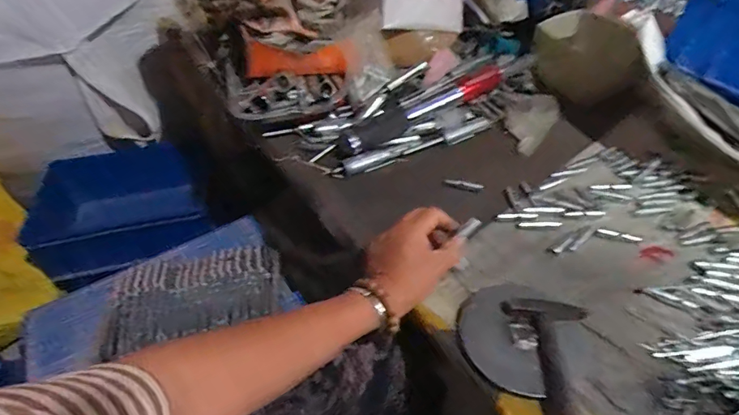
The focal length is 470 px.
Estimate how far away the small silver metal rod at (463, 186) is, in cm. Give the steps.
Edges: (442, 180), (483, 189)
Physical span ≈ 5.9 cm
Apparent span = √((483 − 442)² + (189 − 180)²) = 42 px
Depth = focal length × physical span ÷ apparent span = 470 × 5.9 ÷ 42 = 66.0 cm
